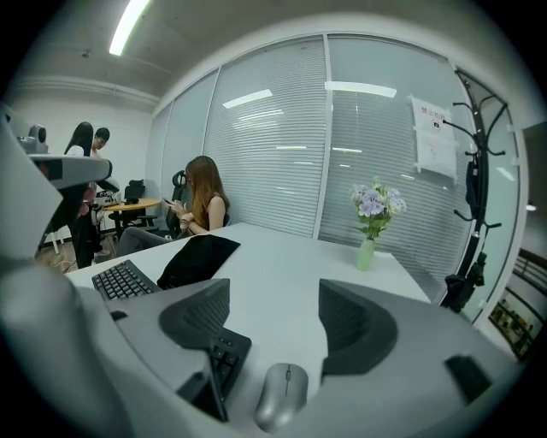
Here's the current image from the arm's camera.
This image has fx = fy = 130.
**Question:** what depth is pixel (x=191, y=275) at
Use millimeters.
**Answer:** Depth: 274 mm.

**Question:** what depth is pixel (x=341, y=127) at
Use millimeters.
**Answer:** Depth: 574 mm.

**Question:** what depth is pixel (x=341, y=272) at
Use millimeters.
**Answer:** Depth: 402 mm.

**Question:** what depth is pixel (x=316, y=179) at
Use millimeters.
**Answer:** Depth: 686 mm.

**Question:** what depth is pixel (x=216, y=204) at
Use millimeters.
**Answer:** Depth: 759 mm.

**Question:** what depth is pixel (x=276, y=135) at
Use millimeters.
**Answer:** Depth: 732 mm.

